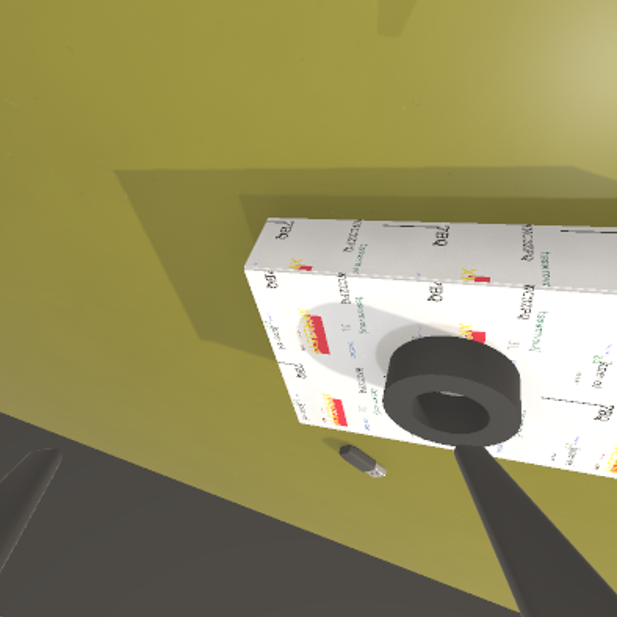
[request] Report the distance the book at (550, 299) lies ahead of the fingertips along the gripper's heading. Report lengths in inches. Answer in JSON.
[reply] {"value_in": 2.8}
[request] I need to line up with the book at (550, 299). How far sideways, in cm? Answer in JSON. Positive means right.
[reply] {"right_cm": 9.9}
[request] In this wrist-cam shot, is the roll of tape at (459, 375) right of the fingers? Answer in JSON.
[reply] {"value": true}
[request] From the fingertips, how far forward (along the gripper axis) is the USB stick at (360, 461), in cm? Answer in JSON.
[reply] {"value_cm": 20.1}
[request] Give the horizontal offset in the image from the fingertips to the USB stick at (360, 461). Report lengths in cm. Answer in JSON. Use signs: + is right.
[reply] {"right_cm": 6.1}
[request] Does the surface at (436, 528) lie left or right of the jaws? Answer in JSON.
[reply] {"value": "right"}
